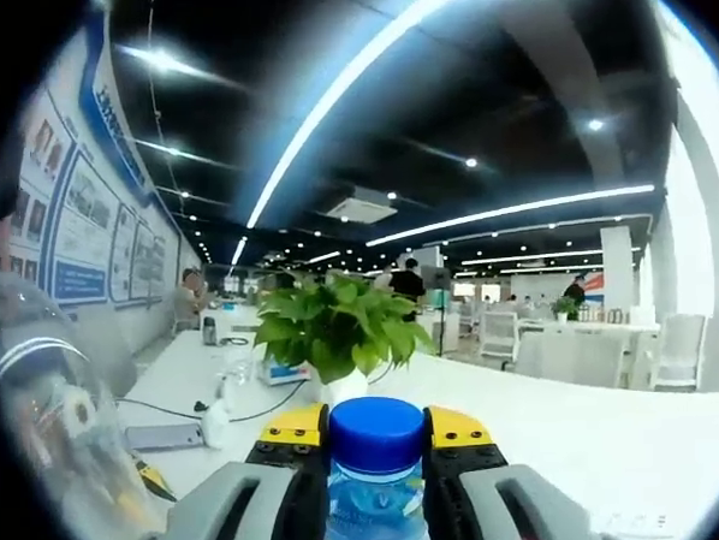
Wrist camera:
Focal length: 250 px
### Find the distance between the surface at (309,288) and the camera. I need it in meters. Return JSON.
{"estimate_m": 0.52}

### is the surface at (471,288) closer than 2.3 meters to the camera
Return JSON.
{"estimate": false}

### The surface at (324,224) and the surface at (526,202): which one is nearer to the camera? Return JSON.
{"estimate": "surface at (526,202)"}

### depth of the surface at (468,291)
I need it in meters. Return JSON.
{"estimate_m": 4.72}

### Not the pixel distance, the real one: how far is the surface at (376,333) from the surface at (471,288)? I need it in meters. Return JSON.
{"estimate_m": 4.80}

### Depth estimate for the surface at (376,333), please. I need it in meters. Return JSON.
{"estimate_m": 0.45}

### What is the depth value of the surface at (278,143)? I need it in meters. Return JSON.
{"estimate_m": 2.73}

